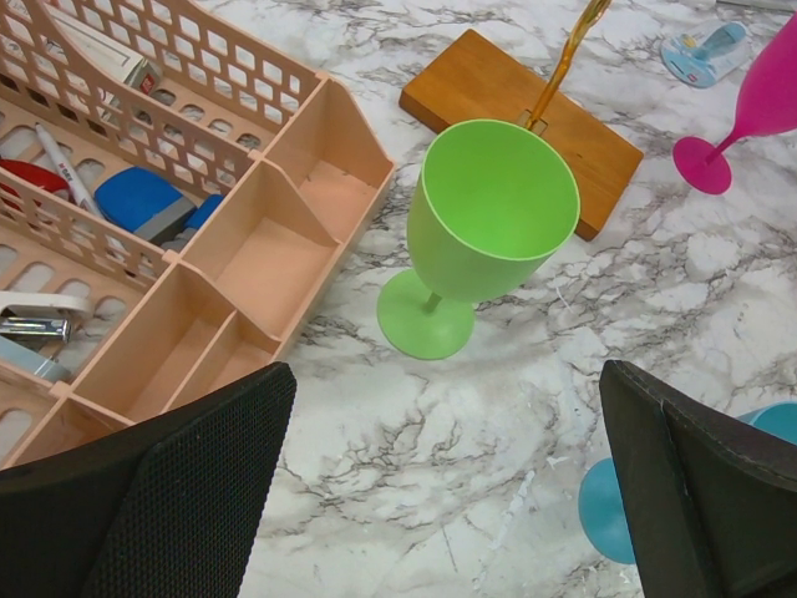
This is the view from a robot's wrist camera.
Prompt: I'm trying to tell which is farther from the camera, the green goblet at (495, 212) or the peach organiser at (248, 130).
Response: The peach organiser

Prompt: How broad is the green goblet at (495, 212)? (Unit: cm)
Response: 7.0 cm

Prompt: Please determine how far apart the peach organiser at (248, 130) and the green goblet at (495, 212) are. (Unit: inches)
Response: 8.8 in

